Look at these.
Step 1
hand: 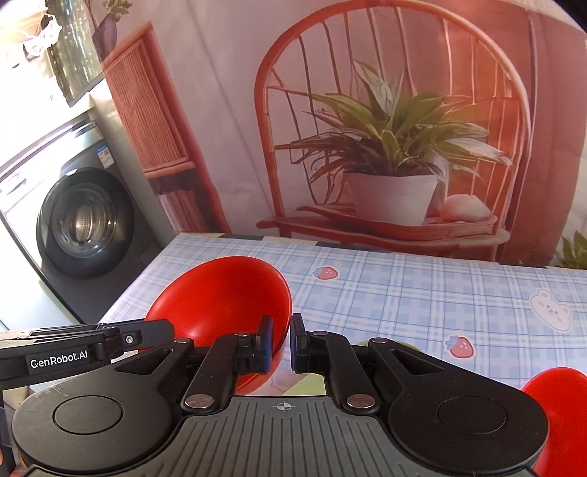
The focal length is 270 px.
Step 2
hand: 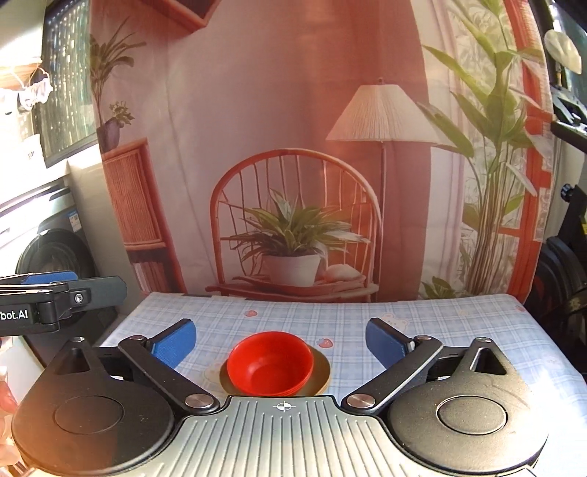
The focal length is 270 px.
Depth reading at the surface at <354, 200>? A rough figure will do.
58 cm.
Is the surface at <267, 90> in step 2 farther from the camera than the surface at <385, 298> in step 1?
Yep.
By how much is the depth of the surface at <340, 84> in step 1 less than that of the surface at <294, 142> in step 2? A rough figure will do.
24 cm.
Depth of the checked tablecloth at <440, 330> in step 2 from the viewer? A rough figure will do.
45 cm.
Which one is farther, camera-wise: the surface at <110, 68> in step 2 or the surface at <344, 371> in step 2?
The surface at <110, 68> in step 2.
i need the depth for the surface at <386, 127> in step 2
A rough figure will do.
49 cm.
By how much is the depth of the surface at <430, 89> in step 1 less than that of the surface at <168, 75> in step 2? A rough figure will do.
26 cm.
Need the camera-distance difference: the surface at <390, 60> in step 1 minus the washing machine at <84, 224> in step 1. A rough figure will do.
-79 cm.
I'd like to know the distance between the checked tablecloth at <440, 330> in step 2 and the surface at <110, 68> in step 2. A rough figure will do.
103 cm.
